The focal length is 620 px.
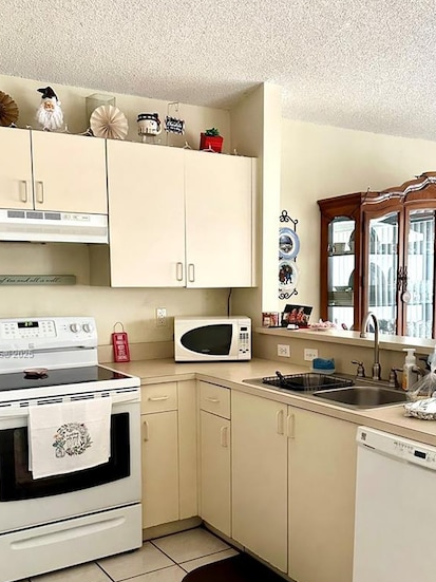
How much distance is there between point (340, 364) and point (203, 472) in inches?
37.0

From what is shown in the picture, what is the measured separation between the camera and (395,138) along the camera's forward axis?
517cm

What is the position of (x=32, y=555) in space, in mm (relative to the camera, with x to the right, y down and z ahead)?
(-859, 1217, 2759)

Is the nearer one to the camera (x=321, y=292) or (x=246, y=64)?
(x=246, y=64)

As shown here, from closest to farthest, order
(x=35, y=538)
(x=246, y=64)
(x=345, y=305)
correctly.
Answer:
1. (x=35, y=538)
2. (x=246, y=64)
3. (x=345, y=305)

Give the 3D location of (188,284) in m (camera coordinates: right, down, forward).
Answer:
(-0.17, -0.03, 3.66)

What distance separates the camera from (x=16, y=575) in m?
2.72

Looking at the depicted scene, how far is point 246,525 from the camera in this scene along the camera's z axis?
289 cm

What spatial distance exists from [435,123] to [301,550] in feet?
12.0

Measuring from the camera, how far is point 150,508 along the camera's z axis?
316 centimetres

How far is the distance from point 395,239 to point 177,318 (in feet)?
6.34

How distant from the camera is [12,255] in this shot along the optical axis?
3436 mm

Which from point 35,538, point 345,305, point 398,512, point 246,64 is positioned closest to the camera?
point 398,512

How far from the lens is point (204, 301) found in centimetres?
413

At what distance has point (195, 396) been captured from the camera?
331 cm

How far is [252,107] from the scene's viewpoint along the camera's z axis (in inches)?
156

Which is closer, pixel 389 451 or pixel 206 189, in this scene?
pixel 389 451

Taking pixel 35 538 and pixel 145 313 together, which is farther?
pixel 145 313

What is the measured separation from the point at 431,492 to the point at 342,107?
3147mm

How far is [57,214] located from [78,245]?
46 cm

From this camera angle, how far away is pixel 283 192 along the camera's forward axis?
15.0 feet

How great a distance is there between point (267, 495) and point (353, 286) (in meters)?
2.20

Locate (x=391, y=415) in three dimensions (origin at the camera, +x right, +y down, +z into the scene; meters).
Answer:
(0.63, 0.45, 2.19)
